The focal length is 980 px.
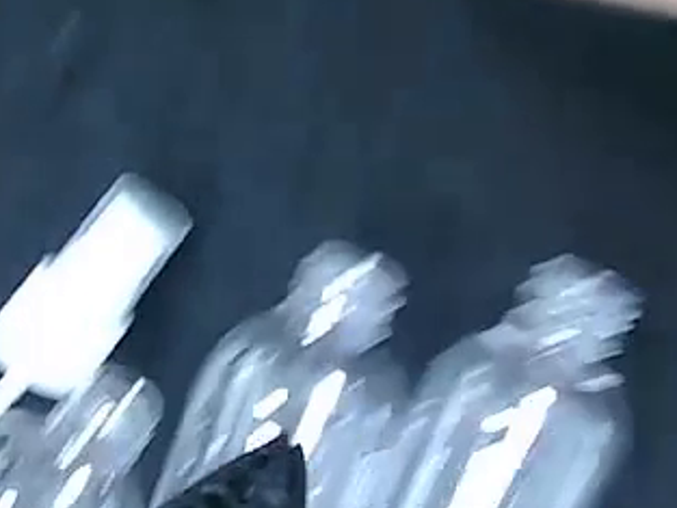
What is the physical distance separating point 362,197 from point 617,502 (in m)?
0.09

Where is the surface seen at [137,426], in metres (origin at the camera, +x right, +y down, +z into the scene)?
(-0.047, 0.040, 0.228)

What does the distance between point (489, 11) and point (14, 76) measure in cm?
9.9

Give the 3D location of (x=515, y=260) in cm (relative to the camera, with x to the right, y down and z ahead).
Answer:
(3.8, 0.1, 21.2)

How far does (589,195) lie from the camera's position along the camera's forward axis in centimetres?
20.7

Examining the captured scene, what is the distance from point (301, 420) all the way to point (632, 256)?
3.21 inches

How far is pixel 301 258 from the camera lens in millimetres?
214

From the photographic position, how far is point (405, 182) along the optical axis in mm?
209

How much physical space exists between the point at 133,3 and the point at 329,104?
0.144 ft

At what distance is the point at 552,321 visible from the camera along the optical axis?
0.21 metres

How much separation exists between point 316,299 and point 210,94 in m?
0.05

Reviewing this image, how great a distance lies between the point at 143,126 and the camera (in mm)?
209

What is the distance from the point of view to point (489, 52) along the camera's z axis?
201 millimetres

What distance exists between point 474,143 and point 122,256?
0.08 m

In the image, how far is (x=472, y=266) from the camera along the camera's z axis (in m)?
0.21

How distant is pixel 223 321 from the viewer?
8.64 inches

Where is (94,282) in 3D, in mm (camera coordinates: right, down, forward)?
(-53, 6, 217)

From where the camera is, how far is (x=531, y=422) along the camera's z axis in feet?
0.72
